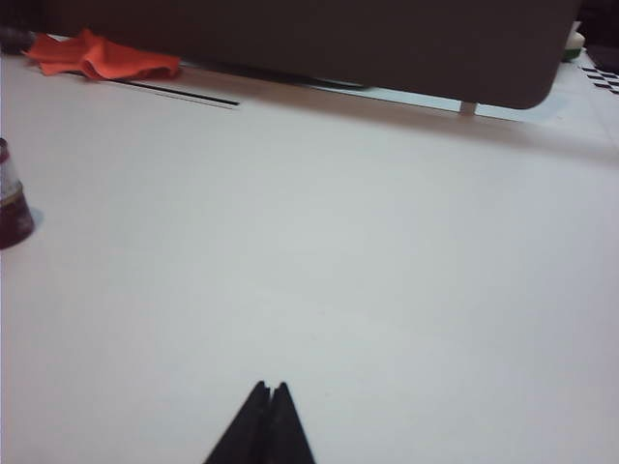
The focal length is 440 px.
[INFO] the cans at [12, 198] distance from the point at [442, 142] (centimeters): 47
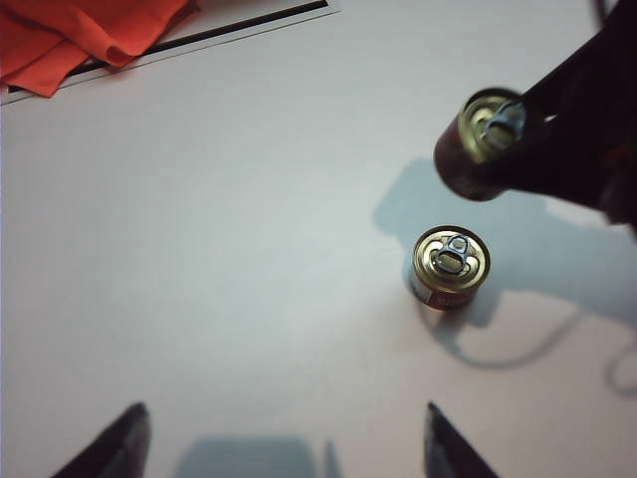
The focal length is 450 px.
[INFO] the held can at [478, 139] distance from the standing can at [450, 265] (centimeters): 9
